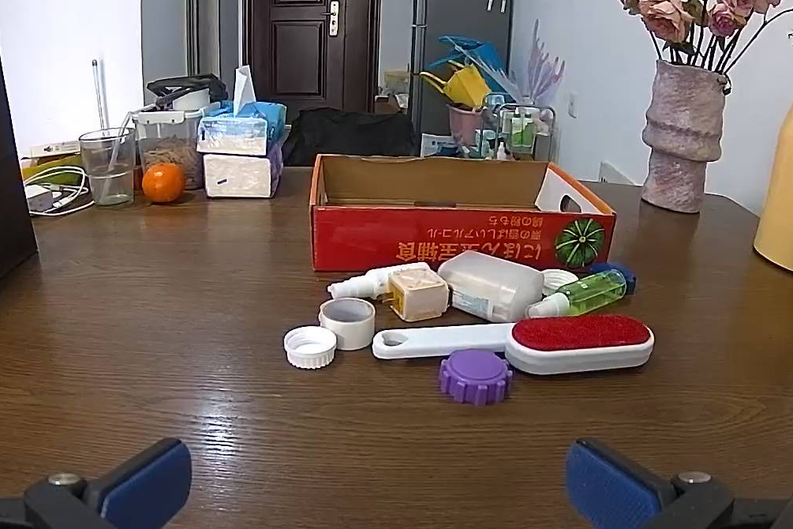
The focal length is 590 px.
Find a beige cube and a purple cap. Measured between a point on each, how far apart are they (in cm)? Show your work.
Beige cube: at (420, 294), depth: about 51.7 cm
Purple cap: at (475, 376), depth: about 42.2 cm
Gap across the image: about 6.8 cm
Depth gap = 51.7 - 42.2 = 9.5 cm
Distance = sqrt(gap across the image^2 + depth gap^2) = sqrt(6.8^2 + 9.5^2) = 11.7 cm
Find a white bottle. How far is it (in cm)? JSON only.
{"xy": [491, 284], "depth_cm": 51.7}
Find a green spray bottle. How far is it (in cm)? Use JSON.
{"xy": [589, 292], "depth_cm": 53.7}
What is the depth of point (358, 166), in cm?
78.8
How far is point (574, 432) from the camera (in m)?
0.392
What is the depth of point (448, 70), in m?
3.052
